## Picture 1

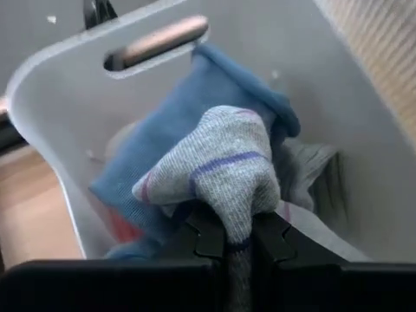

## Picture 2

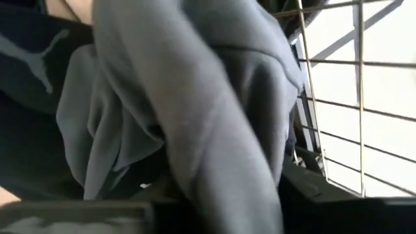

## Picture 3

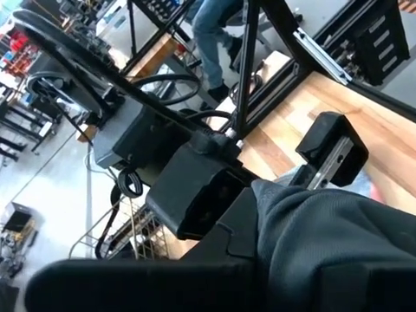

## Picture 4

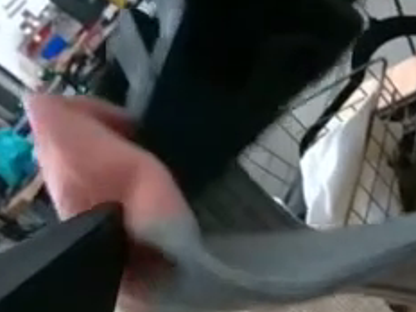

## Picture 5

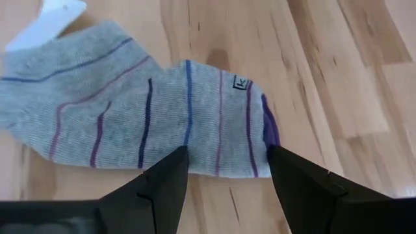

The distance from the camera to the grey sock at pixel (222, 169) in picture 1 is 8.6 centimeters.
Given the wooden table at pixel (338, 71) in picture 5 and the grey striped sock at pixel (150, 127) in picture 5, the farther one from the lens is the wooden table.
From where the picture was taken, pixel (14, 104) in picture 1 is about 11.6 centimeters away.
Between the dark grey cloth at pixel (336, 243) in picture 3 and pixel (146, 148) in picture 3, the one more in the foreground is the dark grey cloth at pixel (336, 243) in picture 3.
